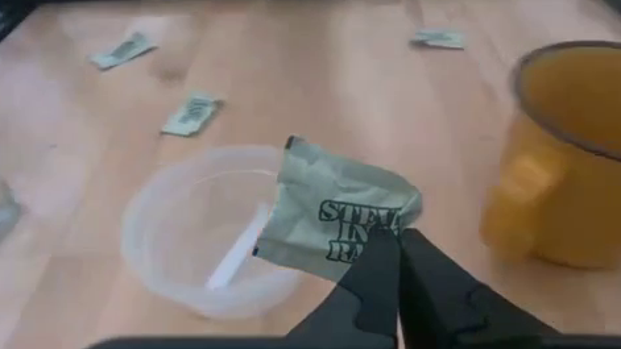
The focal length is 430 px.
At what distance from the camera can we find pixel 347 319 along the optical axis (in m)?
0.062

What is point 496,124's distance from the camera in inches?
13.45

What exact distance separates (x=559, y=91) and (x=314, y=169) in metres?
0.212

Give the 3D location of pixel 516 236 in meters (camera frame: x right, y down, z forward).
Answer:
(0.105, 0.032, 0.206)

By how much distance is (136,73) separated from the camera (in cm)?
44.9

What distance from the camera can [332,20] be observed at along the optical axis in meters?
0.502

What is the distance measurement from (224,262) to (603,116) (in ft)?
0.843

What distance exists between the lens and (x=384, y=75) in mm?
408

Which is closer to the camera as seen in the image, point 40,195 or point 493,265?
point 493,265

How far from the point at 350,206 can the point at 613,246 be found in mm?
190

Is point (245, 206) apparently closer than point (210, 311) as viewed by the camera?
No

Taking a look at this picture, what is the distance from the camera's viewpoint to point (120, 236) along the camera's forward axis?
0.293 metres

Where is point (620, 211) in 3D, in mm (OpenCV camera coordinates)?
(153, 18, 194)

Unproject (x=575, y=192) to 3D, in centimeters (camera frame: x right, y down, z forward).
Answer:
(13.0, 0.9, 19.7)

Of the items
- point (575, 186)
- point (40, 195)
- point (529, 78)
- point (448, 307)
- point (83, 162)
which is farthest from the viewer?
point (83, 162)

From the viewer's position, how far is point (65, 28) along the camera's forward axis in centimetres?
53.8

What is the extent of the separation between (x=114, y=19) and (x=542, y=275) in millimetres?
545

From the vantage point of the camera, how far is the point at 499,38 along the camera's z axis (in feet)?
1.454

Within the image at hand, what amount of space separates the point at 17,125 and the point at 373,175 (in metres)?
0.396

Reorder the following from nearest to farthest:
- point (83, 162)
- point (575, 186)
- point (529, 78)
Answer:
point (575, 186), point (529, 78), point (83, 162)

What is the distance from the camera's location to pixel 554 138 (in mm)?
191

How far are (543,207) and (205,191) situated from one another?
19.5 cm

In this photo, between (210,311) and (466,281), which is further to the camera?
(210,311)
